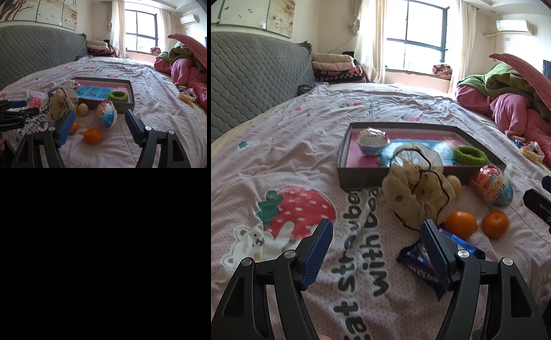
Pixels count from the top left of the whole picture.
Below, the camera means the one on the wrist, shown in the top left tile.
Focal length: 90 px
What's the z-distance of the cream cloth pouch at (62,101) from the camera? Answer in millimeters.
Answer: It's 223 millimeters away.
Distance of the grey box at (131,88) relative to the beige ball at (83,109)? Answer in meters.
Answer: I'd say 0.205 meters.
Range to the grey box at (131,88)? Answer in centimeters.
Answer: About 32.8 centimeters from the camera.
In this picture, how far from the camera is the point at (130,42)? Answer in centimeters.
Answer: It's about 319.4 centimeters away.
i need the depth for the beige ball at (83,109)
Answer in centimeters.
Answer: 21.6 centimeters.
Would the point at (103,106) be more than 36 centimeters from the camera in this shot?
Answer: No
